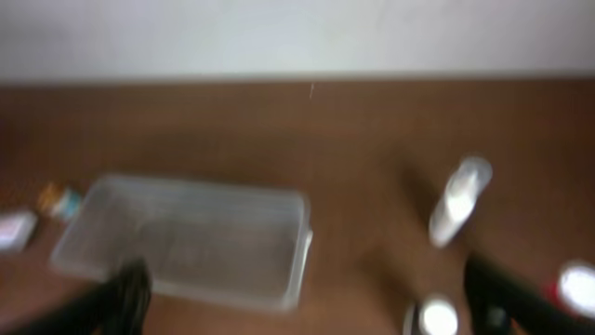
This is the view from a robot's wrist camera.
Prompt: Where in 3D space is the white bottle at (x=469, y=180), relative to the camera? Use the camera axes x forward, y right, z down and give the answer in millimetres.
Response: (320, 187, 14)

